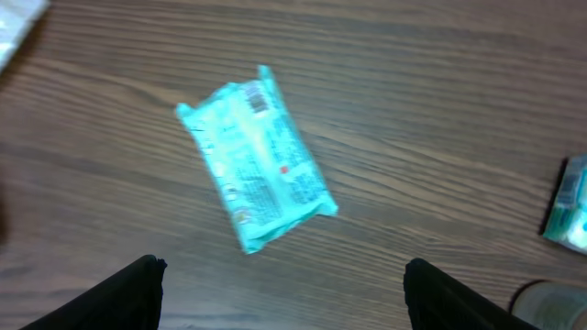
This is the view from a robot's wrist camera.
Input: is the claw on the right of the packet @ (239, 125)?
Output: yes
Input: Tell me: left or right, which way does the barcode @ (255, 99) have to move in this photo to be in line with the gripper?
Output: right
